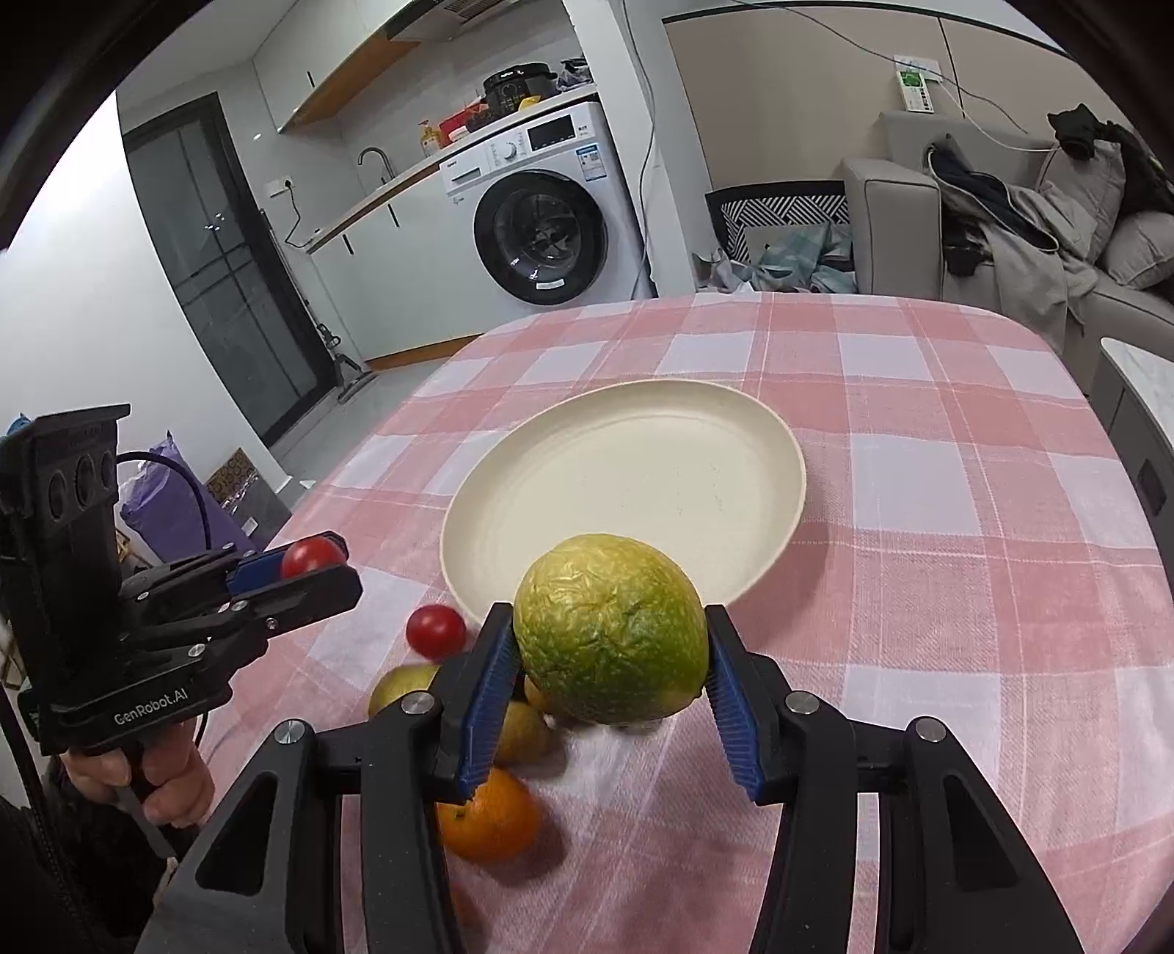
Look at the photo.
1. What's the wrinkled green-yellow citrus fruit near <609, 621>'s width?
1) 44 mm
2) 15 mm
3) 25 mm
1) 44 mm
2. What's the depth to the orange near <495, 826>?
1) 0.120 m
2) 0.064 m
1) 0.120 m
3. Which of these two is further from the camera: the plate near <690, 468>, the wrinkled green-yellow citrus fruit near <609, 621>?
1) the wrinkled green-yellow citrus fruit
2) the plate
2) the plate
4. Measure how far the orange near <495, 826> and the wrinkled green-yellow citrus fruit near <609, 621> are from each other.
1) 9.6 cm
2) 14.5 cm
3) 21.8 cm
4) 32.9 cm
1) 9.6 cm
